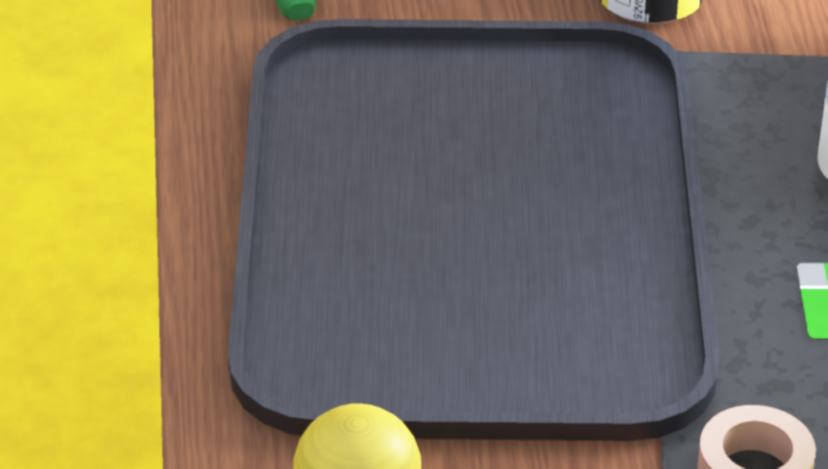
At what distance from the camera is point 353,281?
131.8 centimetres

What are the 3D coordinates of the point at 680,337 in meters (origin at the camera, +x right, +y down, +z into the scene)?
(0.128, 0.049, 1.290)

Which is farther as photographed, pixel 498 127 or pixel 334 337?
pixel 498 127

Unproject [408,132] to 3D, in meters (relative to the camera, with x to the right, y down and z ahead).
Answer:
(-0.003, -0.053, 1.405)

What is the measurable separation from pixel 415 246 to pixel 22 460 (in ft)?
2.62

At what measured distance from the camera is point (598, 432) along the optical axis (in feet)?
4.06

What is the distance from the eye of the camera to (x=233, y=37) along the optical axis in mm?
1475

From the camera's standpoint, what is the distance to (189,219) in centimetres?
136.0

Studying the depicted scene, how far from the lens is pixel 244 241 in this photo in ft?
4.35

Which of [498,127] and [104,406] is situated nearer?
[498,127]

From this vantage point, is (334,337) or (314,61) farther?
(314,61)

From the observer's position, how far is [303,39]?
1459 millimetres

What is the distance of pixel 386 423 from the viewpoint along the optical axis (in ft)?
3.86

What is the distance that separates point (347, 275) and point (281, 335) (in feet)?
0.17

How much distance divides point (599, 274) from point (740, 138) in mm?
136

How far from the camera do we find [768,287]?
4.334 ft

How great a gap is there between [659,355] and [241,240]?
0.21 meters
